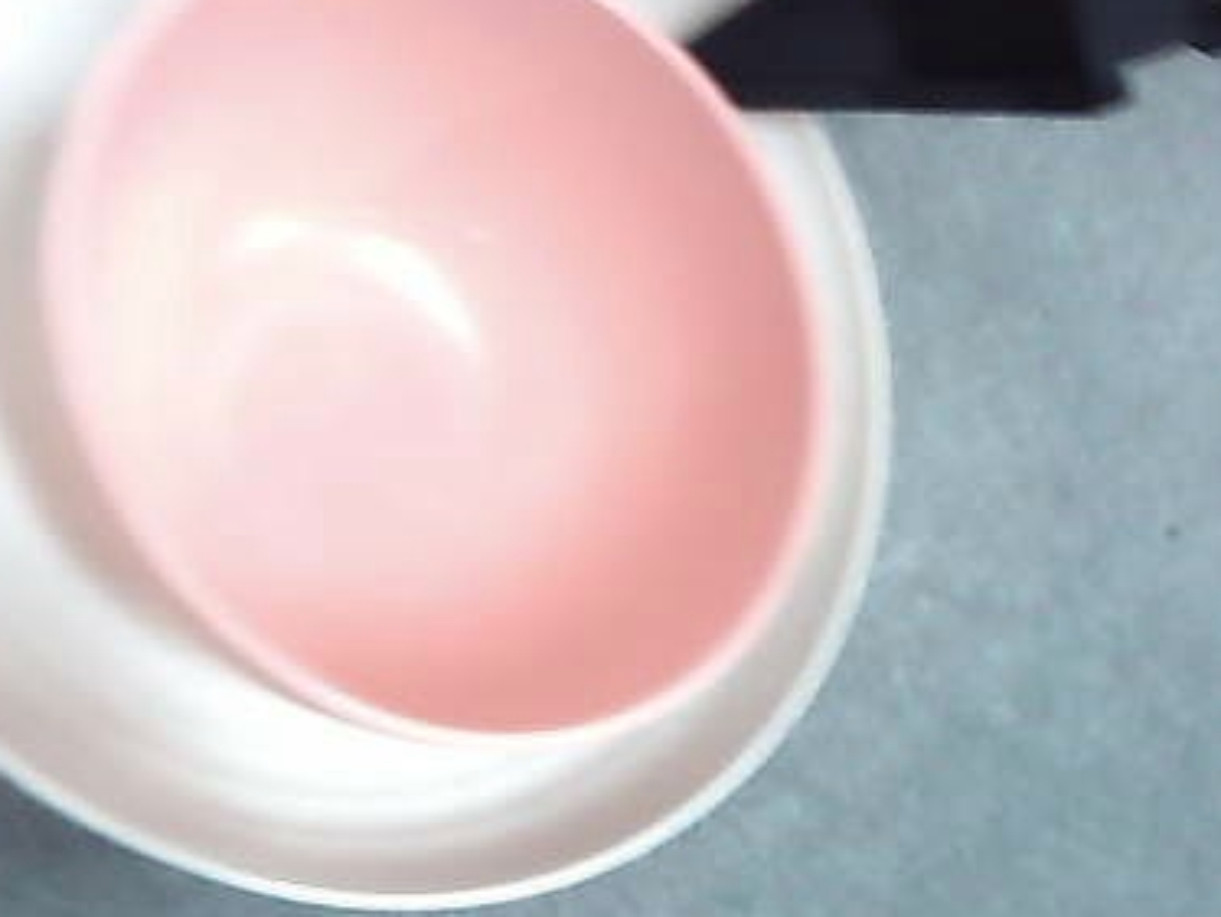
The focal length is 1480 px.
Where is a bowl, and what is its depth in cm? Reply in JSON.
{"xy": [432, 324], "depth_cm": 28.9}
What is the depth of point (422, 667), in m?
0.260
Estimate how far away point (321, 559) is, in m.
0.269
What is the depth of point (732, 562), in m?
0.268
